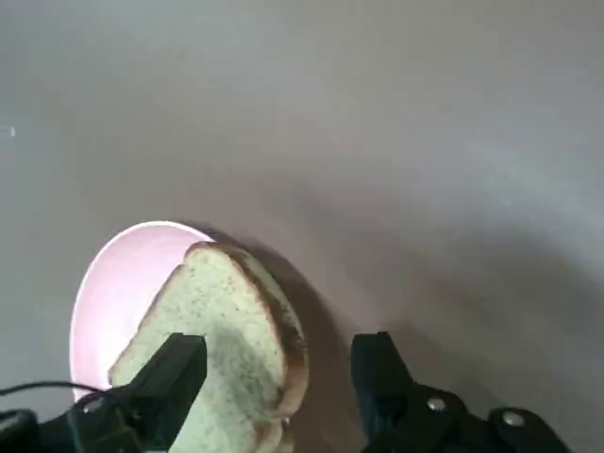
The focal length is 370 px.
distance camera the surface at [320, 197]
0.218 m from the camera.
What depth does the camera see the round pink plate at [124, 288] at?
About 0.278 m.
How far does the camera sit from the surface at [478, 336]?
Looks like 0.177 m.
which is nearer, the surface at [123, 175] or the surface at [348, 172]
The surface at [348, 172] is nearer the lens.
